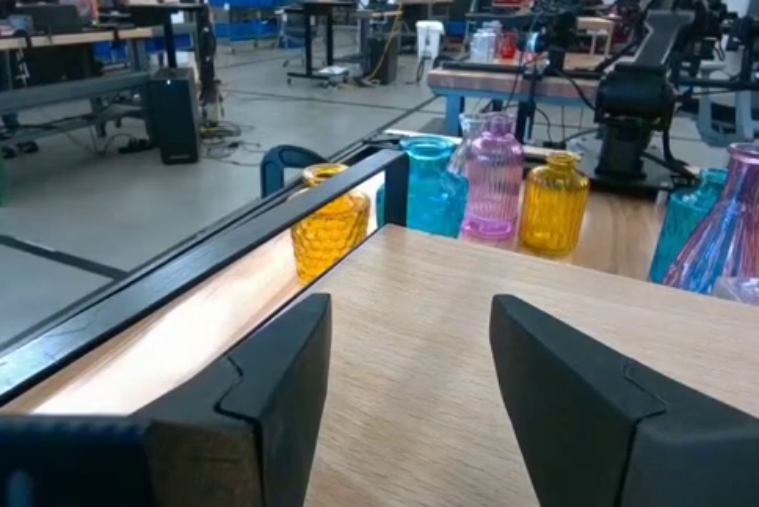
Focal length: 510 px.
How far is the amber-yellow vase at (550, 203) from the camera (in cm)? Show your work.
Real size ≈ 5.8 cm
Opposite edges: (525, 200), (584, 207)
Size in the image = √((584 - 525)² + (207 - 200)²) = 59 px
Depth = focal length · real size / size in the image = 510 · 5.8 / 59 = 50.1 cm
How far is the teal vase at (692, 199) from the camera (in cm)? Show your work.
Real size ≈ 9.1 cm
Opposite edges: (654, 255), (715, 168)
Size in the image = √((715 - 654)² + (255 - 168)²) = 106 px
Depth = focal length · real size / size in the image = 510 · 9.1 / 106 = 43.8 cm
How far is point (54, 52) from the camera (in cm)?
328.8
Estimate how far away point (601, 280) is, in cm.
18.3
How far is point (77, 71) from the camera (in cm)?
343.4
